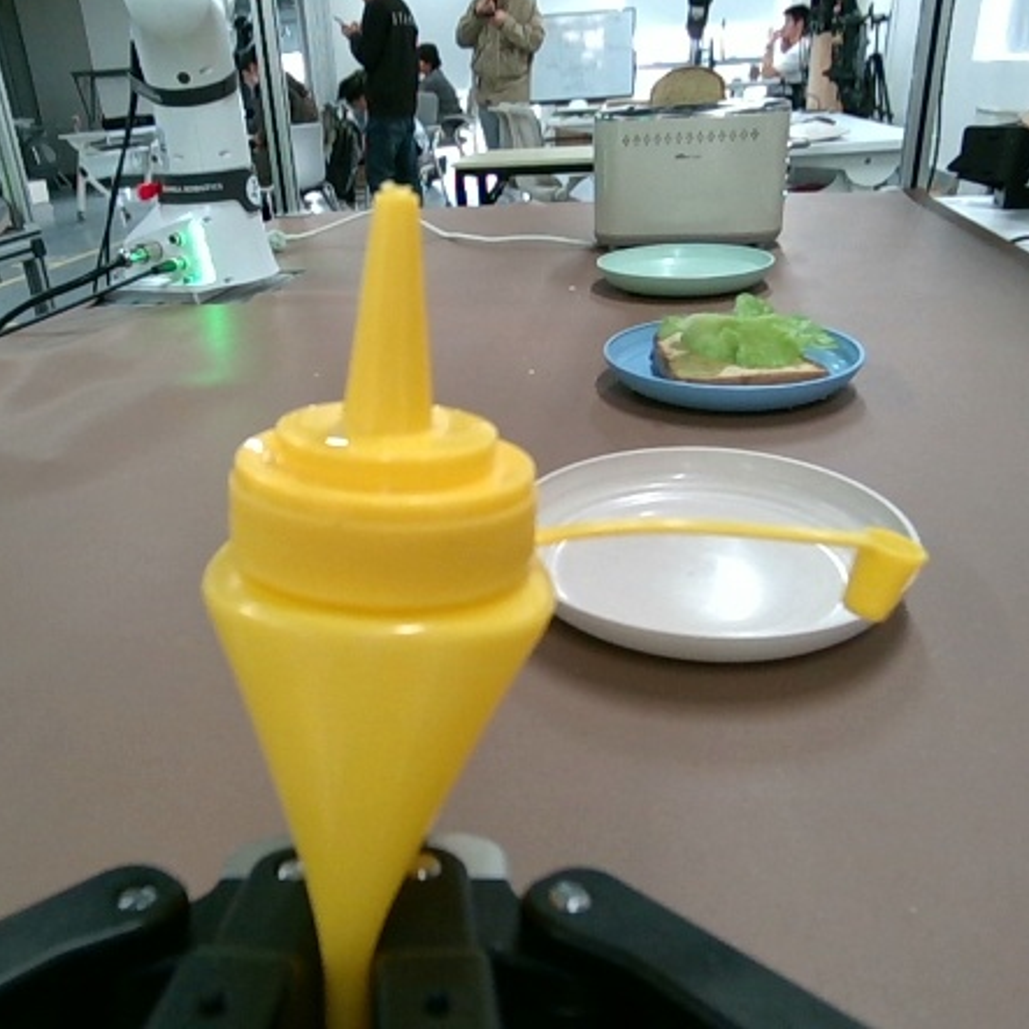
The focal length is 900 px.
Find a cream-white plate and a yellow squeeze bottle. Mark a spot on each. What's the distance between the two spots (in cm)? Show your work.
Cream-white plate: pixel (684, 598), depth ≈ 42.0 cm
Yellow squeeze bottle: pixel (375, 588), depth ≈ 10.1 cm
Gap in the image plane ≈ 12.8 cm
Depth gap = 42.0 - 10.1 = 31.9 cm
Straight-line distance = sqrt(gap in the image plane^2 + depth gap^2) = sqrt(12.8^2 + 31.9^2) = 34.4 cm
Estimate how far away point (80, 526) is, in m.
0.551
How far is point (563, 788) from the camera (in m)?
0.324
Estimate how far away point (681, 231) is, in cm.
121.0
